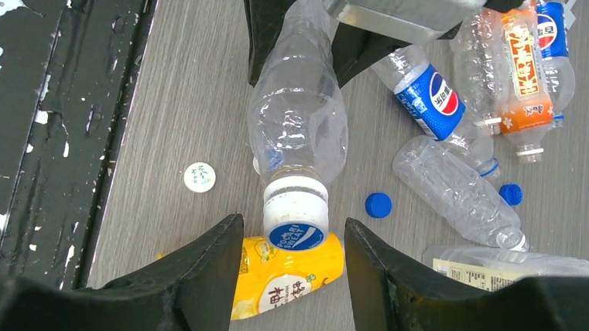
[request] Moving straight from the camera at a steady speed, which of the blue cap at 377,203 or the blue-and-white bottle cap at 295,220 would be reached later?
[reply] The blue cap.
[request] If this photo were flipped horizontally, would the blue cap at 377,203 appear on the left or right side of the gripper?
[reply] Left.
